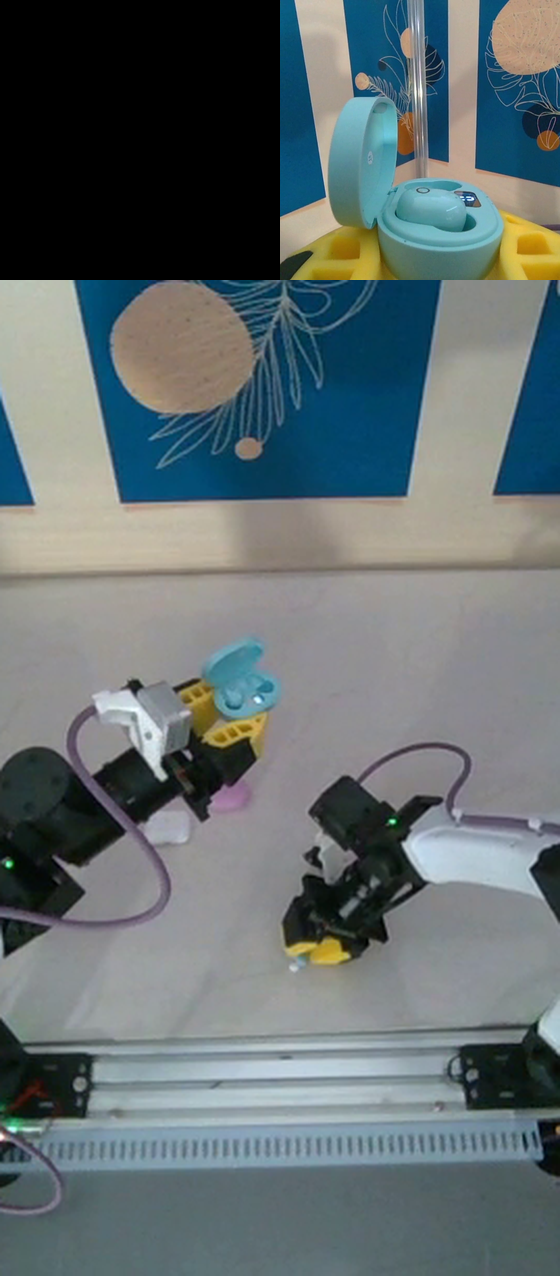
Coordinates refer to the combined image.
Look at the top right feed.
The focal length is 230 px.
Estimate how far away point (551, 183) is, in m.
0.674
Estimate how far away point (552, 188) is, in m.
0.676
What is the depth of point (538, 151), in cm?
67.7
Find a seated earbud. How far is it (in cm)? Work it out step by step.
Location: (432, 212)
Opposite edges: (399, 199), (466, 215)
Size in pixels = √((466 − 399)² + (215 − 199)²) = 69 px
Real size ≈ 2.1 cm
Depth = focal length × real size / size in pixels = 230 × 2.1 / 69 = 7.0 cm
